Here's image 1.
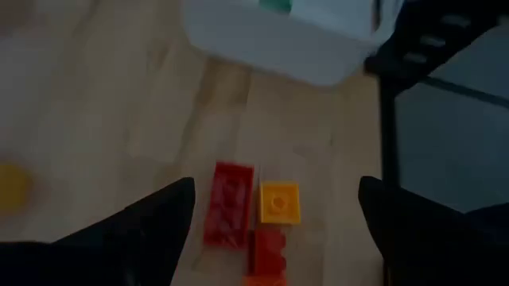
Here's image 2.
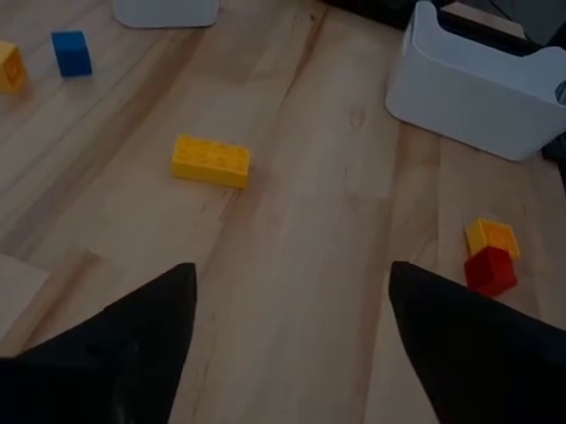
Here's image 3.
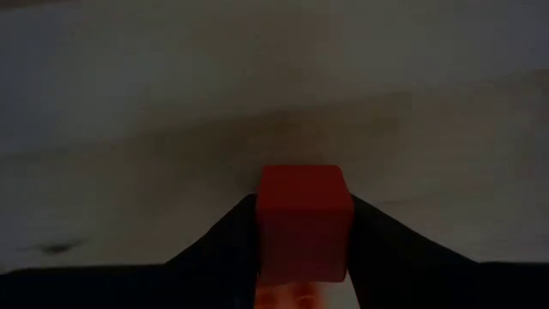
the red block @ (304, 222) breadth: 2.8cm
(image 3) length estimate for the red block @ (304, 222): 4.2cm
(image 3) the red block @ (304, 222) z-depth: 8.7cm
